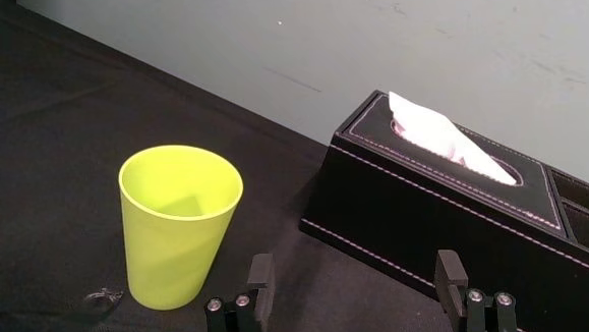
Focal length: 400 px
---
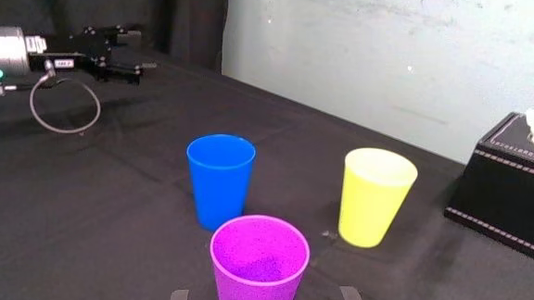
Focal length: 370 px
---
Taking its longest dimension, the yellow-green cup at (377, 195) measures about 9.7 cm.
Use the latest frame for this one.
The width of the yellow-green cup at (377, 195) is 5.5 cm.
